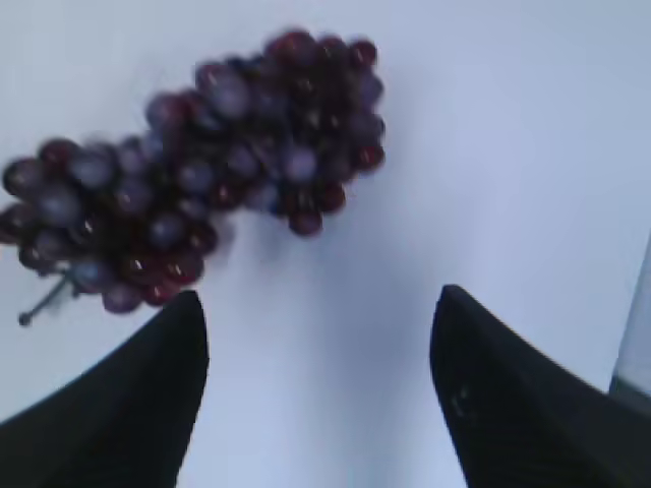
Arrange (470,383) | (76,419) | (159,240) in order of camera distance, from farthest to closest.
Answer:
(159,240), (470,383), (76,419)

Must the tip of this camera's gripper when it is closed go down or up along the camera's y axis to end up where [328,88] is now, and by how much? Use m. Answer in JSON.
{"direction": "up", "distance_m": 0.081}

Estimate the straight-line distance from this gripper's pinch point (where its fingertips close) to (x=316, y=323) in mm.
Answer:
164

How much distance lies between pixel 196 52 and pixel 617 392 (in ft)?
1.164

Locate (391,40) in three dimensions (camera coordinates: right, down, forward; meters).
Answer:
(0.033, -0.096, 0.259)

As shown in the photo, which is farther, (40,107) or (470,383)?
(40,107)

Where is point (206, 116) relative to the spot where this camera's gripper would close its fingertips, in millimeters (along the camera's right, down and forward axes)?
(-45, -67, 70)

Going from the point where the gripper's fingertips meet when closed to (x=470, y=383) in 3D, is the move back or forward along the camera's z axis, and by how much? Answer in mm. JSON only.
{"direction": "back", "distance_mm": 23}

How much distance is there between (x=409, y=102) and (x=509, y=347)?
19.8cm

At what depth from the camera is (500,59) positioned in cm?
27.6

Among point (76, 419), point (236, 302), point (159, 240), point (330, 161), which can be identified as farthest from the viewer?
point (236, 302)

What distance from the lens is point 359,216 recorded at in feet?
0.899

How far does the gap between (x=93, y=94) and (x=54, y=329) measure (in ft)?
0.380

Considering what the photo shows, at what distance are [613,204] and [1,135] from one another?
0.337 m

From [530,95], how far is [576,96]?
0.099 feet

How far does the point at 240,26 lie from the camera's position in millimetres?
240

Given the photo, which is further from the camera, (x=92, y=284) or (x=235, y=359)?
(x=235, y=359)

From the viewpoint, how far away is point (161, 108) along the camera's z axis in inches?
7.31

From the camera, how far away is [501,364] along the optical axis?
0.085 meters

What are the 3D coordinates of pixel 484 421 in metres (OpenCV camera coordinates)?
(0.029, 0.036, 0.092)

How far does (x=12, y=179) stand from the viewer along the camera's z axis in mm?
184

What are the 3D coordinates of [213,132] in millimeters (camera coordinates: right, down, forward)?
(-45, -36, 195)

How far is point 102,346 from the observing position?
25.4cm

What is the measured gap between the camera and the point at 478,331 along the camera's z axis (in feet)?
0.315

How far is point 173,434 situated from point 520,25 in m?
0.269

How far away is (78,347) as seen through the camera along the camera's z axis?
252 mm
